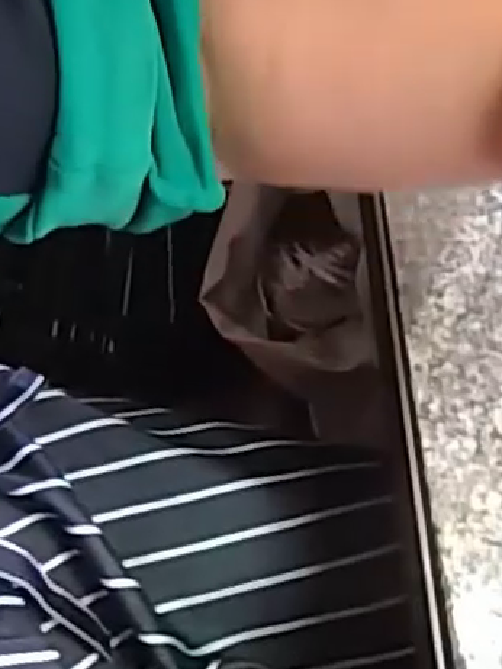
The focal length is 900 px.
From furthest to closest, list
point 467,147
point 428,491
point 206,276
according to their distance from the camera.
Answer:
point 206,276 → point 428,491 → point 467,147

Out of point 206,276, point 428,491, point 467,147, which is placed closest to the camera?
point 467,147

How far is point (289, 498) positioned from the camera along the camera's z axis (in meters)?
0.52

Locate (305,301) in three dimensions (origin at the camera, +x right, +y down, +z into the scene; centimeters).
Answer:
(5.5, -3.8, 94.0)

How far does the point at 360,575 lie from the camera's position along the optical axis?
513 millimetres

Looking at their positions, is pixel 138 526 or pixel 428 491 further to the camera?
pixel 138 526

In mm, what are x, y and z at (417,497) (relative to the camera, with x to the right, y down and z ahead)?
(64, 61, 380)

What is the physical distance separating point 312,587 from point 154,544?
0.284ft

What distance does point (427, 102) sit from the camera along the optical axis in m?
0.26

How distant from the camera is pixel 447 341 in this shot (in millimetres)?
403

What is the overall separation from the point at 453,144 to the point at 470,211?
6.57 inches

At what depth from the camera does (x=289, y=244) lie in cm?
88.6

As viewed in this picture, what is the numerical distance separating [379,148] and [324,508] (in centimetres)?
28.4

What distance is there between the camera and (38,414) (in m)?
0.51

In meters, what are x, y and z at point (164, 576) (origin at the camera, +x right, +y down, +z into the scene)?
(-0.046, 0.120, 0.493)

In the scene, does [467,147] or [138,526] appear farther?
[138,526]

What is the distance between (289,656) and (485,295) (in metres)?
0.22

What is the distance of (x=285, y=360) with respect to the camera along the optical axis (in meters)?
0.91

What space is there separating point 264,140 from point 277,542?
274mm

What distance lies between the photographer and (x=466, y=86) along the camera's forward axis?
25.3 centimetres

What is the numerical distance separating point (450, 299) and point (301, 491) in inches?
6.35

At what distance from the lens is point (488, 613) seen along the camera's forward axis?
0.36 meters

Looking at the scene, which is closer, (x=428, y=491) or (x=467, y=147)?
(x=467, y=147)
